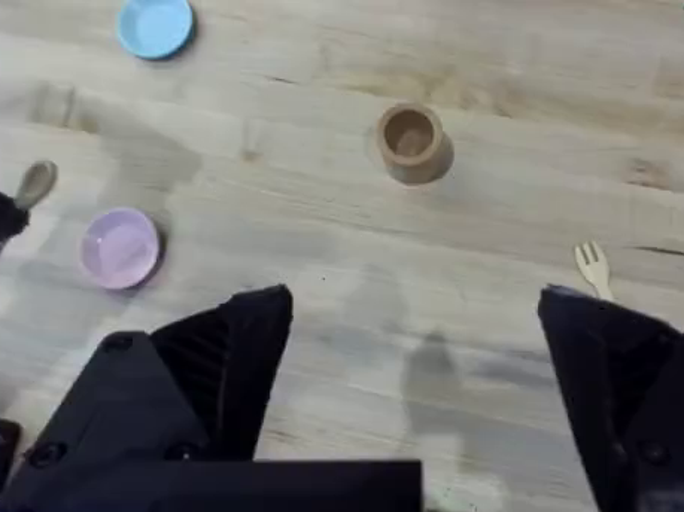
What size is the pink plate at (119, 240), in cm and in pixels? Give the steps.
Actual size: about 7.7 cm
Opposite edges: (119, 209), (119, 288)
Size in pixels = 288 - 209 = 79 px
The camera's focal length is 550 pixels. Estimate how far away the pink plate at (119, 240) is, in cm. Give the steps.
Distance from the camera = focal length * actual size / size in pixels = 550 * 7.7 / 79 = 53.6 cm
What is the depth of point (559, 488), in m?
0.477
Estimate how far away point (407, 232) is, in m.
0.519
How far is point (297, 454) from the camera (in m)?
0.495
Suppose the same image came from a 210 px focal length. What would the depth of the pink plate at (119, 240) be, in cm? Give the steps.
Distance from the camera = focal length * actual size / size in pixels = 210 * 7.7 / 79 = 20.5 cm
